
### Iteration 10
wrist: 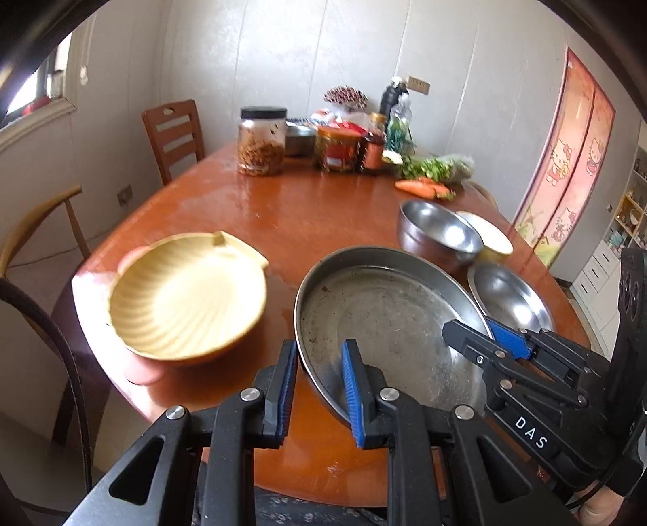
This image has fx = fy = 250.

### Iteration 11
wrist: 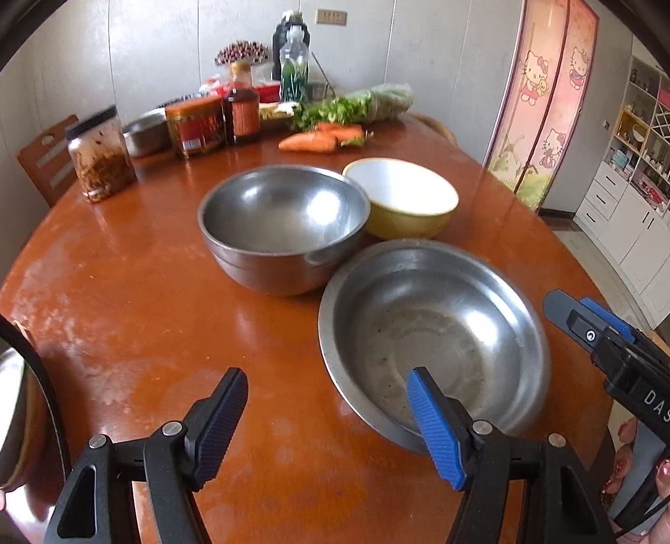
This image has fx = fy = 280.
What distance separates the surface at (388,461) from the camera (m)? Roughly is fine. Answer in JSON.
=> {"answer_m": 0.13}
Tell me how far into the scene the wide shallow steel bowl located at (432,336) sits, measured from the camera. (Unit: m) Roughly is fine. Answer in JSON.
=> {"answer_m": 0.19}
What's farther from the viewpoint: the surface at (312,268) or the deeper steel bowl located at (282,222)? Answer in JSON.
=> {"answer": "deeper steel bowl located at (282,222)"}
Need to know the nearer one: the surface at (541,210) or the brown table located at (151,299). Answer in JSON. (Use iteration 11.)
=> {"answer": "brown table located at (151,299)"}
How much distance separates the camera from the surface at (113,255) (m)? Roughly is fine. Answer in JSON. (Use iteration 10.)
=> {"answer_m": 0.24}
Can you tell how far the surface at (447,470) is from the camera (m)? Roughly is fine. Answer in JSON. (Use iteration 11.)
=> {"answer_m": 0.06}
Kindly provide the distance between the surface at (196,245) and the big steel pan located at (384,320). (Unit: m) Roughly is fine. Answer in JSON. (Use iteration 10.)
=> {"answer_m": 0.19}
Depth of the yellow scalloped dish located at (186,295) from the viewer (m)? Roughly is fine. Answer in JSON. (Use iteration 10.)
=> {"answer_m": 0.20}
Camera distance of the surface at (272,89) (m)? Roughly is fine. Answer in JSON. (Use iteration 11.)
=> {"answer_m": 0.58}
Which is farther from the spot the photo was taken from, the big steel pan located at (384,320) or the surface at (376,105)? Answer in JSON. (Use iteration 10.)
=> {"answer": "surface at (376,105)"}
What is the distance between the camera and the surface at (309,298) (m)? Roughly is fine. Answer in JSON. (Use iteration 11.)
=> {"answer_m": 0.21}
